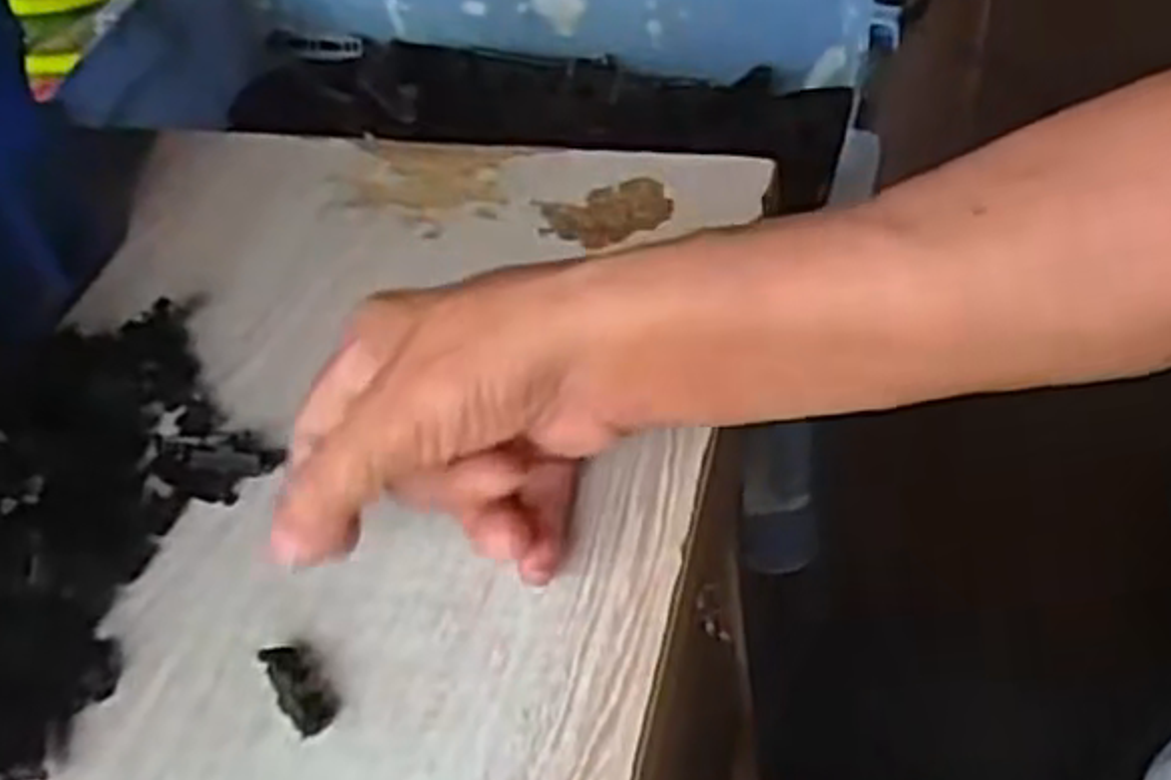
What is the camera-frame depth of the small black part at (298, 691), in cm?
38.5
